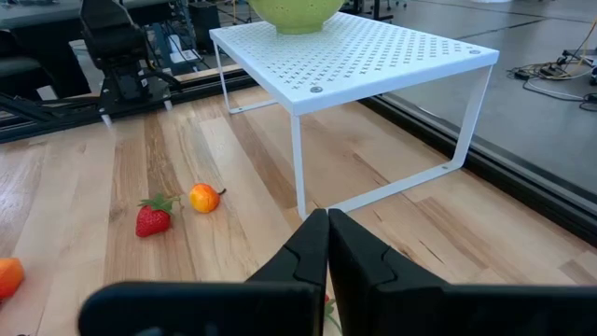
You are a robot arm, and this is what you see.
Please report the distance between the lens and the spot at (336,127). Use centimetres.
47.5 centimetres.

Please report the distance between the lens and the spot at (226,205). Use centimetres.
34.3 centimetres.

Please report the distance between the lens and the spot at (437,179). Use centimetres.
35.6 centimetres.

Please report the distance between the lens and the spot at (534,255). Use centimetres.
26.5 centimetres.

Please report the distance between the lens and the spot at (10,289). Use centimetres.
26.1 centimetres.

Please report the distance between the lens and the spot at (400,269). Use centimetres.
6.3 centimetres.

